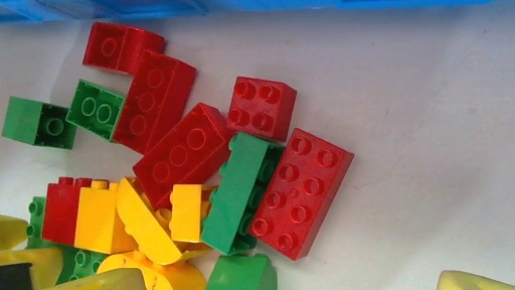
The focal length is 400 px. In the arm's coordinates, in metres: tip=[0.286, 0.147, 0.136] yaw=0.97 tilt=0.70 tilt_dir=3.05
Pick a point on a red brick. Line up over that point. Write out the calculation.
Red brick: pixel (298, 191)
Spot straight below the gripper: (380, 240)
Error right in the picture: about -0.039 m
Error up in the picture: about 0.024 m
Picture right, in the arm's axes = (cos(yaw), sin(yaw)) = (cos(0.97), sin(0.97)) = (0.565, 0.825)
Picture up, in the arm's axes = (-sin(yaw), cos(yaw)) = (-0.825, 0.565)
Move = error right * picture right + error up * picture up = -0.039 * (0.565, 0.825) + 0.024 * (-0.825, 0.565) = (-0.042, -0.019) m
New position = tip + move = (0.286, 0.147) + (-0.042, -0.019) = (0.244, 0.128) m
Distance to move = sqrt((-0.042)^2 + (-0.019)^2) = 0.046 m
Already lined up (within 0.02 m)? 0.046 >= 0.02, so no
